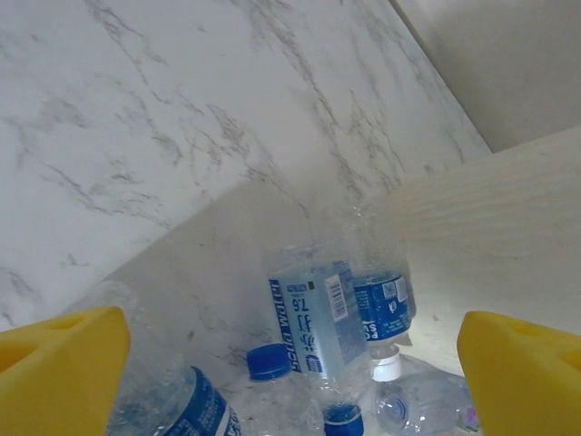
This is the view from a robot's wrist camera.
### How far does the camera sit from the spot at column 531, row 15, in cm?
46.4 cm

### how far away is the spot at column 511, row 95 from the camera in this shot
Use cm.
56.3 cm

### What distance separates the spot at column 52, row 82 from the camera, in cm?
22.2 cm

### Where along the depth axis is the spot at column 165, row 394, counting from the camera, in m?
0.202 m

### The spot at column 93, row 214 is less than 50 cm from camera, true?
Yes

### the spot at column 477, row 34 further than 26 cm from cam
Yes

